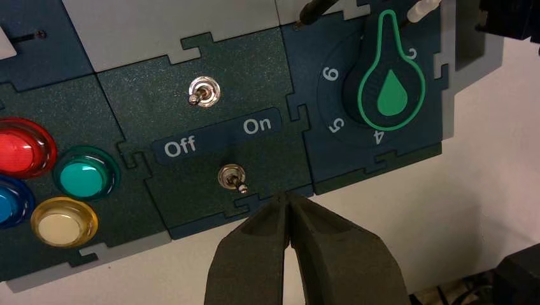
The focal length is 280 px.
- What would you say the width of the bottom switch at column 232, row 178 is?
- about 1.7 centimeters
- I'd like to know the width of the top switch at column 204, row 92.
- about 1.8 centimeters
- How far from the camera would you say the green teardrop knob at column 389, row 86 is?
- about 15.1 centimeters
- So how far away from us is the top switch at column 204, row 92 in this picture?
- about 15.2 centimeters
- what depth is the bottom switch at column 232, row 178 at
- about 17.0 centimeters
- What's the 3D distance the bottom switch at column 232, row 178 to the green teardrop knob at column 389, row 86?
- about 10.5 centimeters
